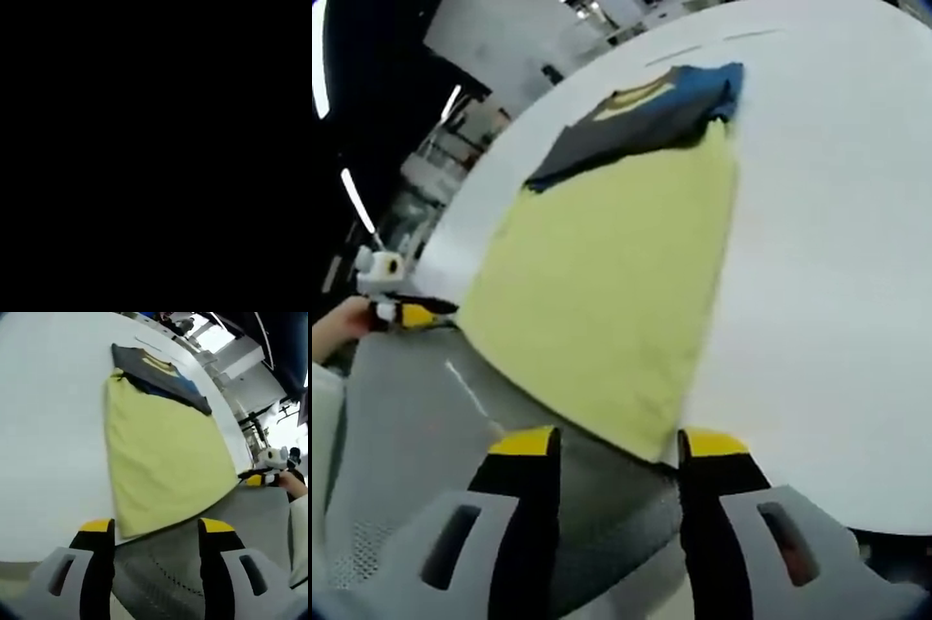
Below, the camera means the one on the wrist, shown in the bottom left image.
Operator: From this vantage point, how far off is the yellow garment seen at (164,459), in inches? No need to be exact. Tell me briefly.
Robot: The range from the camera to the yellow garment seen at (164,459) is 7 in.
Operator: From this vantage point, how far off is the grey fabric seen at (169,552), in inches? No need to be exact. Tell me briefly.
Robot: The range from the camera to the grey fabric seen at (169,552) is 6 in.
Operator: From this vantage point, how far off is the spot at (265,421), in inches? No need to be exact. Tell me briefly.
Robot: The range from the camera to the spot at (265,421) is 116 in.
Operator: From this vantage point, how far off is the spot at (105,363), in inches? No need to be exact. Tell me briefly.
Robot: The range from the camera to the spot at (105,363) is 8 in.
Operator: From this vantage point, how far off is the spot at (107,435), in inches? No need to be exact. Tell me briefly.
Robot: The range from the camera to the spot at (107,435) is 6 in.
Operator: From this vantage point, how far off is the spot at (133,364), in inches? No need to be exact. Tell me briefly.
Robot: The range from the camera to the spot at (133,364) is 9 in.
